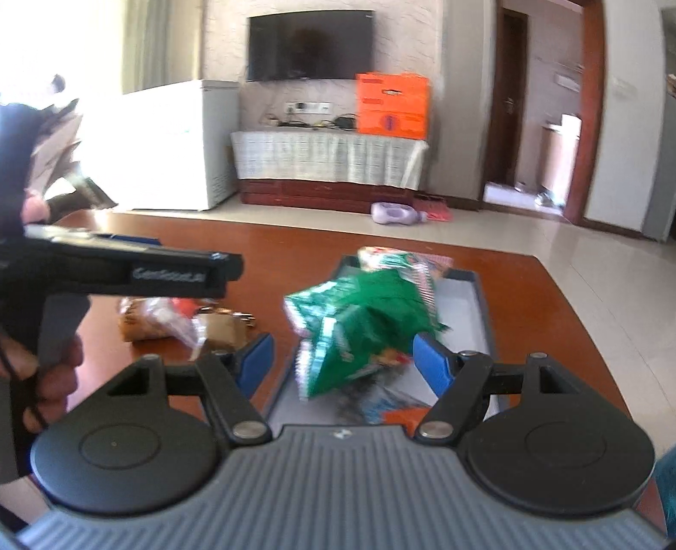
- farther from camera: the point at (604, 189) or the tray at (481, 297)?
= point at (604, 189)
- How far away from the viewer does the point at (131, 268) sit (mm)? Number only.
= 116
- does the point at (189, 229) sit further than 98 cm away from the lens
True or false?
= false
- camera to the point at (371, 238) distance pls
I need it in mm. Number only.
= 557
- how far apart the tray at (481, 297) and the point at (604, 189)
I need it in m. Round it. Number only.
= 2.75
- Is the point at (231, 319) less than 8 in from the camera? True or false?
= false
